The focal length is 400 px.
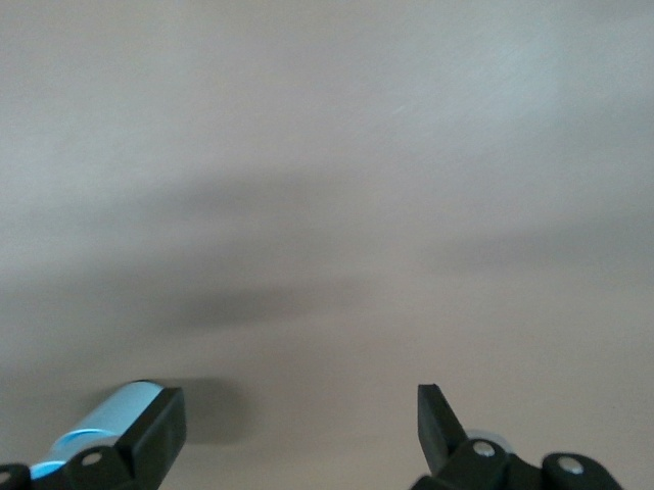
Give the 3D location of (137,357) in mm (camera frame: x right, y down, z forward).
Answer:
(-186, 108, 380)

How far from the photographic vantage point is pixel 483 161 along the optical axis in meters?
0.32

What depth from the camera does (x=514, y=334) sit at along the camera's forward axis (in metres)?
0.36

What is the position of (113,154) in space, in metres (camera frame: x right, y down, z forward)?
(-0.183, -0.078, 0.334)

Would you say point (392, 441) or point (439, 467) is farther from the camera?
point (392, 441)

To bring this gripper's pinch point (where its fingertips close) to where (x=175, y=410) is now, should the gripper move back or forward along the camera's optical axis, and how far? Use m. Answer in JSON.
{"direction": "back", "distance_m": 0.024}

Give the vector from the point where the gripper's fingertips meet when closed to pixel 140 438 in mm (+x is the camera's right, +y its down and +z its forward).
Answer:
(-44, -4, -49)

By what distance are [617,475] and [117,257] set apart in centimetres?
52.6

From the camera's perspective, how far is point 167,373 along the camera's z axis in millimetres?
384

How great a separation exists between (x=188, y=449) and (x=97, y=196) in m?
0.27

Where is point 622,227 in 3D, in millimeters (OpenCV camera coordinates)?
(247, -16, 330)

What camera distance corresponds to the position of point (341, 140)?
32.3 centimetres

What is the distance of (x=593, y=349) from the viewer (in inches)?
14.12

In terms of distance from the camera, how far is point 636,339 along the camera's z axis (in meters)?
0.35

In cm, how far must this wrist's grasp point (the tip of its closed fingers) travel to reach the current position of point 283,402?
24.4

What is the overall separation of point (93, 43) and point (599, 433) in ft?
1.87

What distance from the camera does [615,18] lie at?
29.3 centimetres

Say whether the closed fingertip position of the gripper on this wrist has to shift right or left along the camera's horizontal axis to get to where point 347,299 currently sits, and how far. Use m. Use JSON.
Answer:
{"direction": "right", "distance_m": 0.027}

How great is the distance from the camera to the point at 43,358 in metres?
0.39

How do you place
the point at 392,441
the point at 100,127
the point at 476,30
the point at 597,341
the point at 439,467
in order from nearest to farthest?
1. the point at 439,467
2. the point at 476,30
3. the point at 100,127
4. the point at 597,341
5. the point at 392,441

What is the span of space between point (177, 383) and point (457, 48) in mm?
389

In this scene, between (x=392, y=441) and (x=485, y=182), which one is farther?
(x=392, y=441)

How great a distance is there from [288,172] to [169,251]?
0.13m

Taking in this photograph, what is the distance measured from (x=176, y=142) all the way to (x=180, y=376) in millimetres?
221

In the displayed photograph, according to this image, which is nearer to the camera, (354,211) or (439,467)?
(439,467)

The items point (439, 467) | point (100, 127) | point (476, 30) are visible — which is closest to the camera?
point (439, 467)

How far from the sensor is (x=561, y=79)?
0.30m
